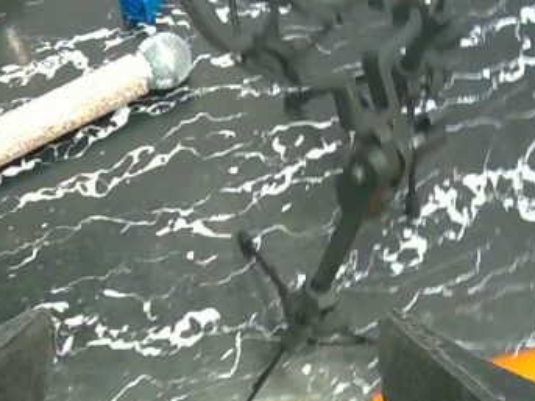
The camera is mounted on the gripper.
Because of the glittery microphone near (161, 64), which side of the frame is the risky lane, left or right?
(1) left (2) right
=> (1) left
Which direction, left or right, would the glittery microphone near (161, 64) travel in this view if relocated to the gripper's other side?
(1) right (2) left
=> (1) right
